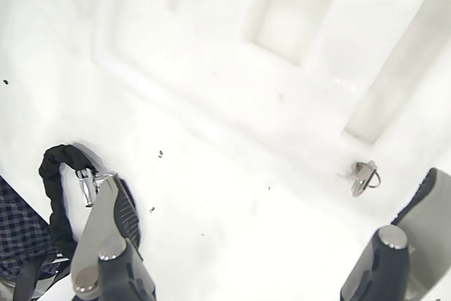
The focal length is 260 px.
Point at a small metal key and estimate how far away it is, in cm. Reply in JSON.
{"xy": [366, 175], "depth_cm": 17.3}
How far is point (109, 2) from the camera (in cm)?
21.7
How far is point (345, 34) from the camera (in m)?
0.160
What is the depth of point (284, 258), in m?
0.272
